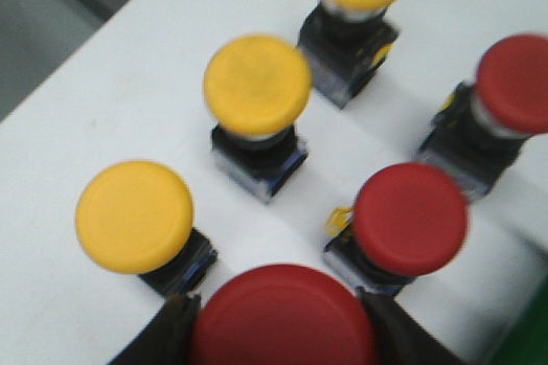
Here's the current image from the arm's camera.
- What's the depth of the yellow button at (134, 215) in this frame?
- 17.0 centimetres
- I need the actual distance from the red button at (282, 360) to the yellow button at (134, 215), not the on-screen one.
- 9.2 centimetres
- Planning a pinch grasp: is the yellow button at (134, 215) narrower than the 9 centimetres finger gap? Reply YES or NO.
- YES
